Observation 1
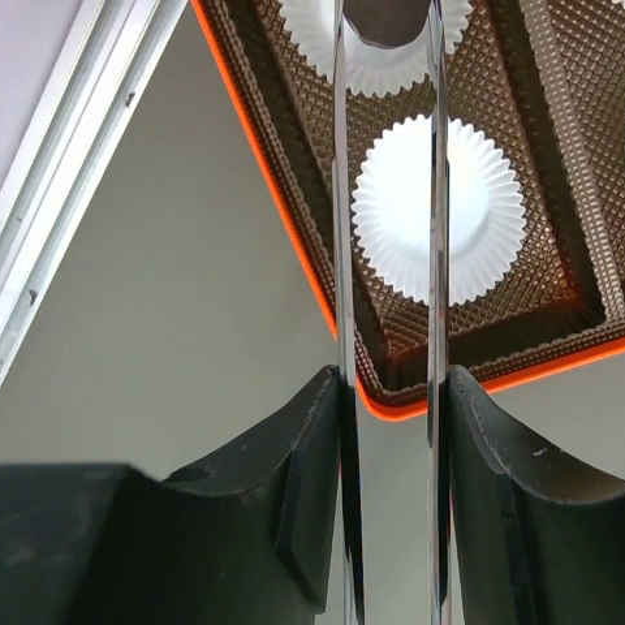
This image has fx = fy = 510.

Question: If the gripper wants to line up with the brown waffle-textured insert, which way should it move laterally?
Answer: right

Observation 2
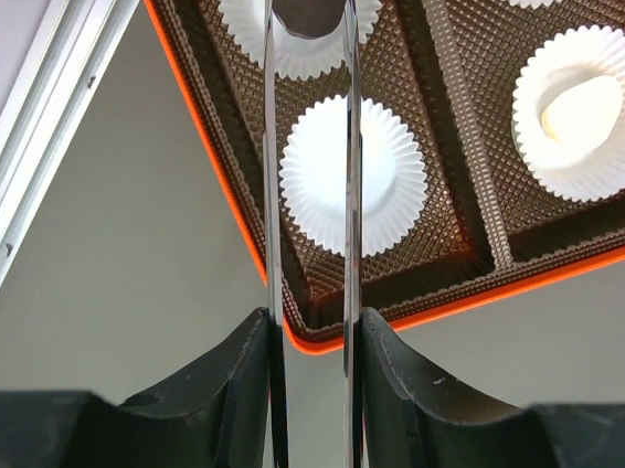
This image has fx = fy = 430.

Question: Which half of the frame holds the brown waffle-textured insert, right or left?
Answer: right

